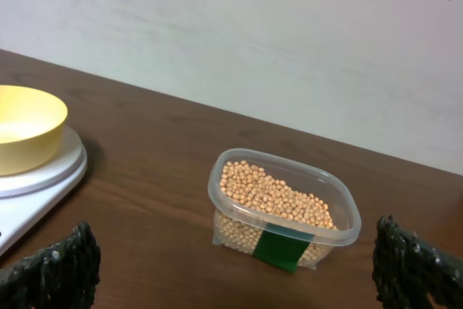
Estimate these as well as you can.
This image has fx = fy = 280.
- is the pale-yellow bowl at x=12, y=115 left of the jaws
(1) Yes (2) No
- 1
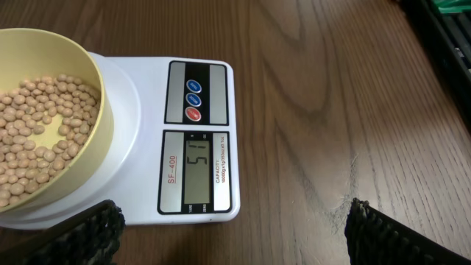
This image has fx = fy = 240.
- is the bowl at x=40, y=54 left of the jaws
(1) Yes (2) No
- 1
